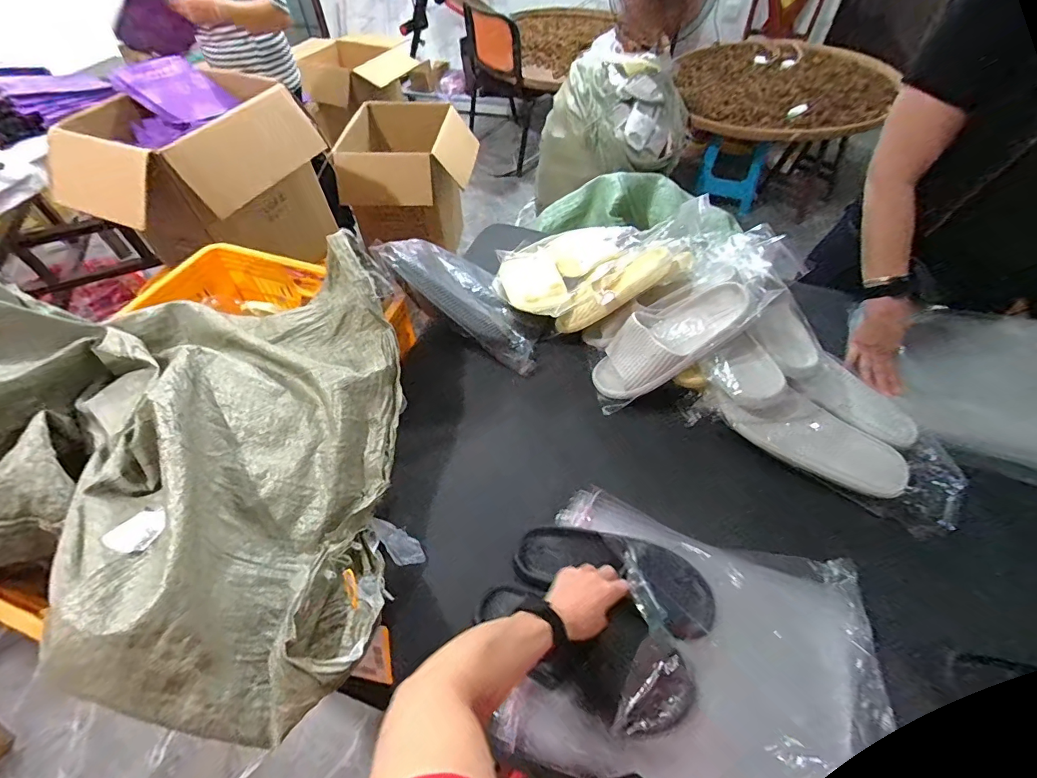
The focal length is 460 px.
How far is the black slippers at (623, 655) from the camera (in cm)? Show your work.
Opposite edges: (489, 591), (688, 714)
Actual size: about 29.3 cm
Size in the image = sqrt((688 - 489)^2 + (714 - 591)^2) = 234 px
Distance from the camera = focal length * actual size / size in the image = 460 * 29.3 / 234 = 57.6 cm
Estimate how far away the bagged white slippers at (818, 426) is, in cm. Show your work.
Opposite edges: (763, 309), (955, 529)
Actual size: about 45.4 cm
Size in the image = sqrt((955 - 763)^2 + (529 - 309)^2) = 292 px
Distance from the camera = focal length * actual size / size in the image = 460 * 45.4 / 292 = 71.5 cm
